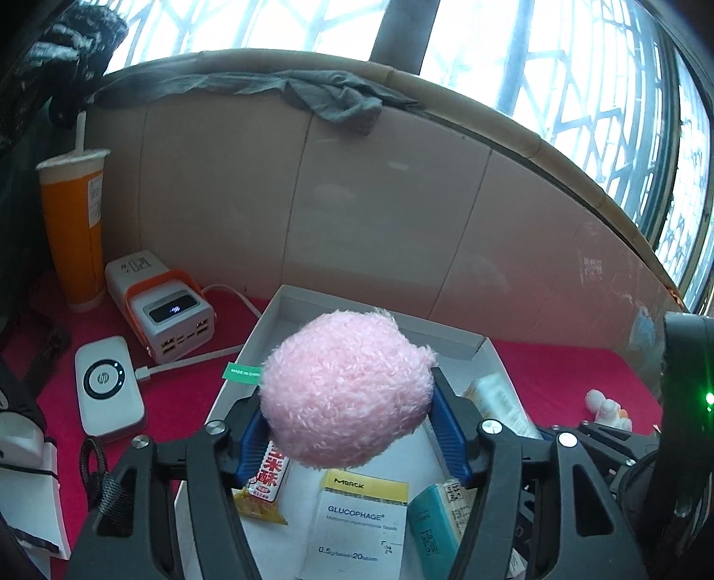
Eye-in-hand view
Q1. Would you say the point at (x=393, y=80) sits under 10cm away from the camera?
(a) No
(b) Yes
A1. a

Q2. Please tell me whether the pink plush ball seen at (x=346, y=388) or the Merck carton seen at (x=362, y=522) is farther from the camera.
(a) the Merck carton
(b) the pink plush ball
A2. a

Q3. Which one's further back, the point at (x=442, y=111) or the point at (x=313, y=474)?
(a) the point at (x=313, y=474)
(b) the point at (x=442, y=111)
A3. b

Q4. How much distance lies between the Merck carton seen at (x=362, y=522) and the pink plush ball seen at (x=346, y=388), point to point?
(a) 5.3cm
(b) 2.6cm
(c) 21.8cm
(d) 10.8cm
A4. d

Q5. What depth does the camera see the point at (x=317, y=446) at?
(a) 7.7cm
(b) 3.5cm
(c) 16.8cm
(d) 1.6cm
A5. a

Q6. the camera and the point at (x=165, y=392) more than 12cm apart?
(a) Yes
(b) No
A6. a

